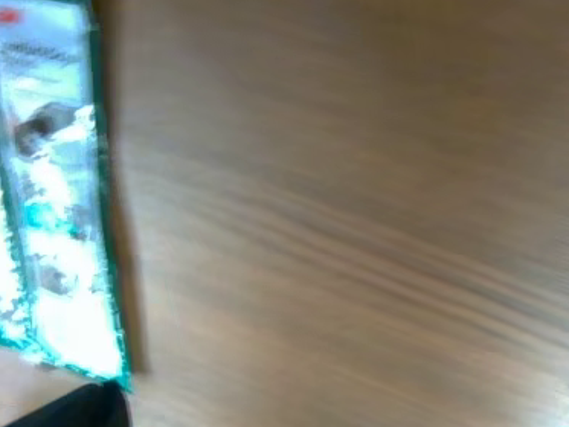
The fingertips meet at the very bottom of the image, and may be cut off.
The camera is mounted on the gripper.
1. What is the two-direction offset between the gripper axis and the mint-green packet at (22, 8) (mm)? Roughly is fine. Use signs: + is left and down.
(177, -73)
2. At what distance from the camera does the mint-green packet at (22, 8) appear (mm)? Roughly is fine.
258
